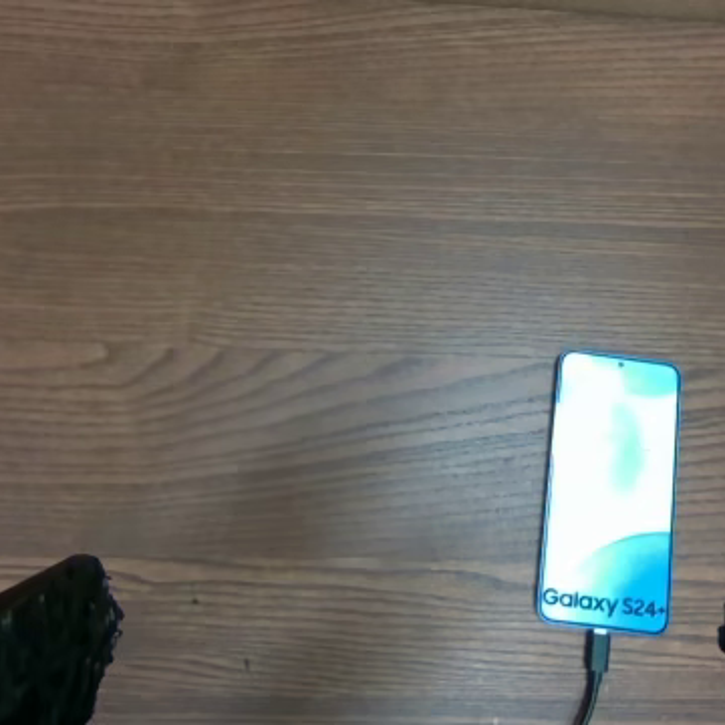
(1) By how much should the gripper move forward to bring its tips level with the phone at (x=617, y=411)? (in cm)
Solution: I'd say 27.0 centimeters.
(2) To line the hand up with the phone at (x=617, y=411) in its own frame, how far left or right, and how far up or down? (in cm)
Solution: Move 11.1 centimeters right and 12.7 centimeters down.
